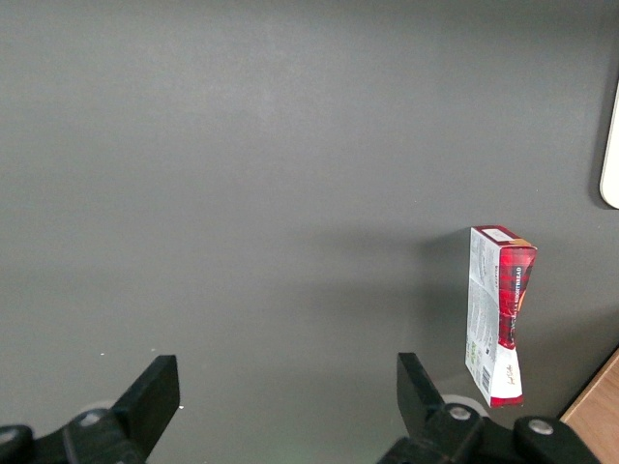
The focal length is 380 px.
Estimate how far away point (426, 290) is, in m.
0.536
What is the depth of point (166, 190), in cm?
51.5
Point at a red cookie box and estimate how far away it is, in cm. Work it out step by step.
Location: (498, 313)
Edge pixels: (496, 407), (503, 228)
Size in pixels = √((503 − 496)² + (407 − 228)²) = 179 px
Real size ≈ 22.7 cm
Depth = focal length × real size / size in pixels = 380 × 22.7 / 179 = 48.2 cm
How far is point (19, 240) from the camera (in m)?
0.541
